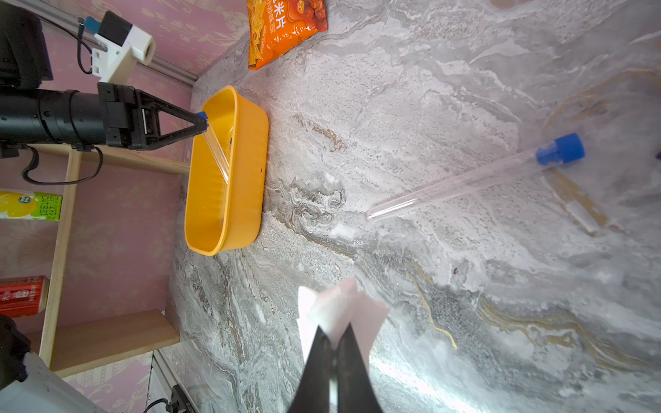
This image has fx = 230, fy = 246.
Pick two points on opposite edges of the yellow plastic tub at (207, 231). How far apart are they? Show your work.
Actual size ≈ 22.0 cm
Edges: (220, 250), (234, 88)
Size in the image = √((234 − 220)² + (250 − 88)²) = 163 px
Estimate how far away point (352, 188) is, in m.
0.27
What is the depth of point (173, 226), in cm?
69.8
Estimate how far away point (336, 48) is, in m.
0.30
